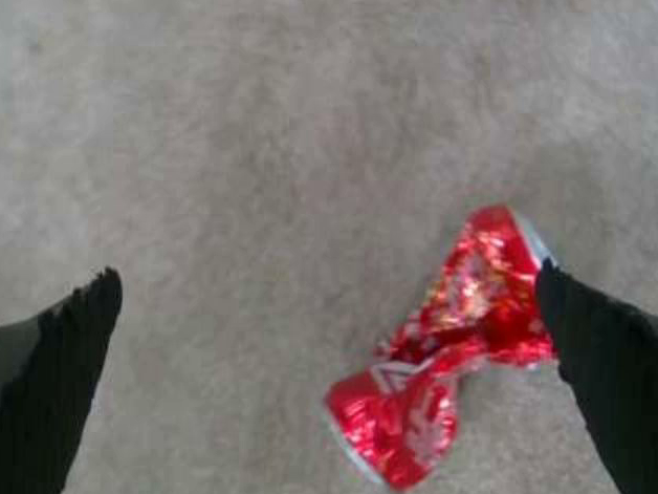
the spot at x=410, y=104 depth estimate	27.9 cm
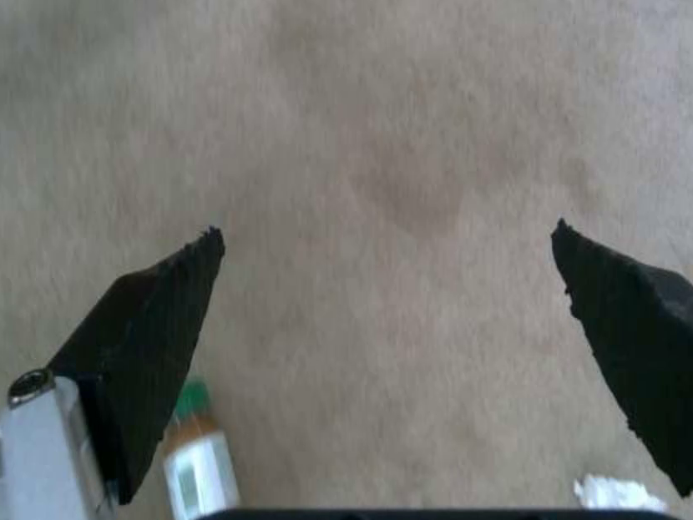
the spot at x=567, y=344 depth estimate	47.1 cm
